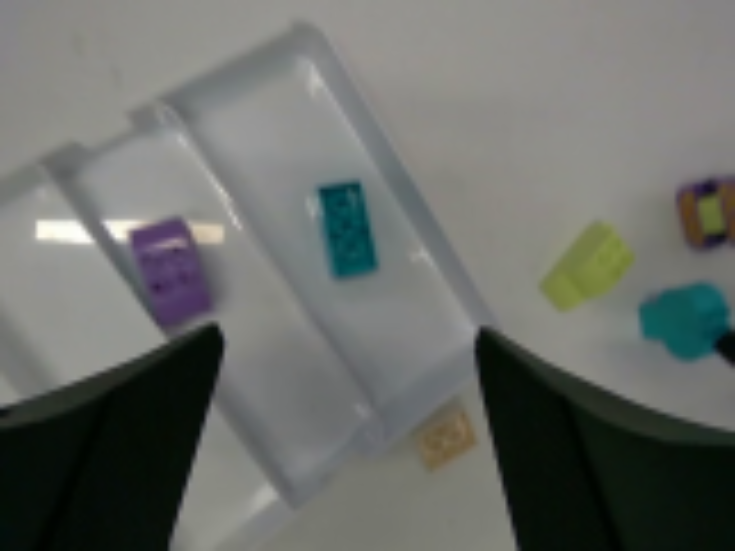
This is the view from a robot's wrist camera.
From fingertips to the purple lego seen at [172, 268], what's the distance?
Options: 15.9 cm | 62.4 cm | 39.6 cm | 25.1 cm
15.9 cm
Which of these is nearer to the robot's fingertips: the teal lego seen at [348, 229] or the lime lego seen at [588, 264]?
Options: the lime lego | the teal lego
the teal lego
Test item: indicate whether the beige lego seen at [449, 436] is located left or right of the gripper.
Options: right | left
right
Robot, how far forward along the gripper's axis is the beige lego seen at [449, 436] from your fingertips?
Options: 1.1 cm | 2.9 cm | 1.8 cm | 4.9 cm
4.9 cm
